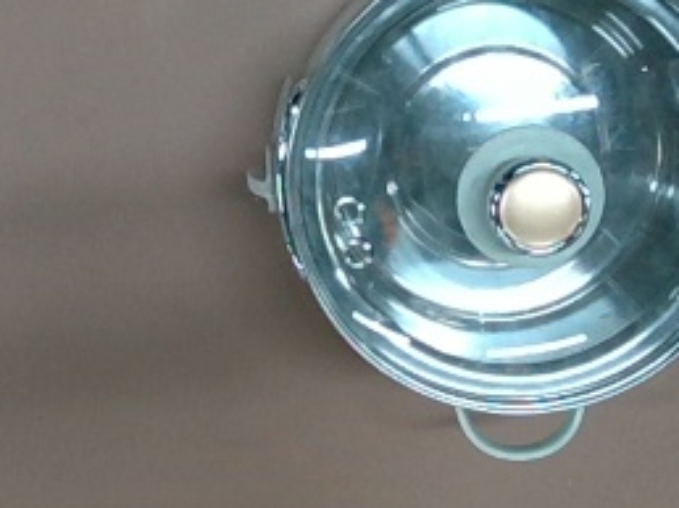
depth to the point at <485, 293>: 24.0 in.
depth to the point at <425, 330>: 22.5 in.
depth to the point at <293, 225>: 21.3 in.
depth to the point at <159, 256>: 26.2 in.
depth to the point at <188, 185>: 25.8 in.
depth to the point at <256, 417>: 27.2 in.
